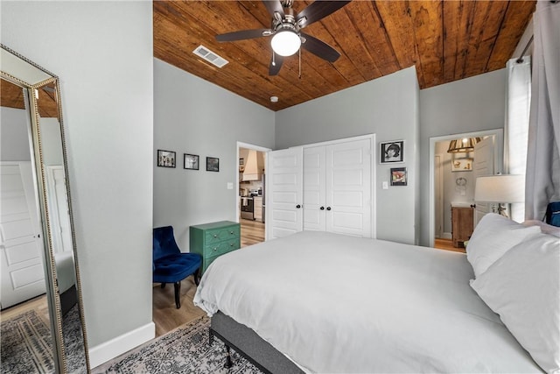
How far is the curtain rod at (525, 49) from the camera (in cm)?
217.2
